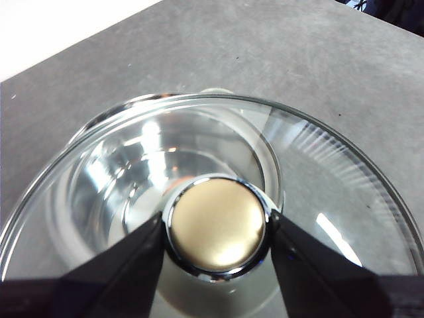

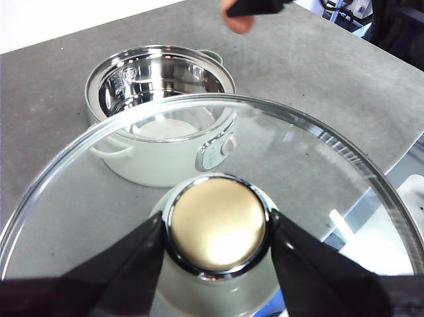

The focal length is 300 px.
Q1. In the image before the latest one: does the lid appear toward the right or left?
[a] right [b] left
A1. a

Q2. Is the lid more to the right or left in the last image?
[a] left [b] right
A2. a

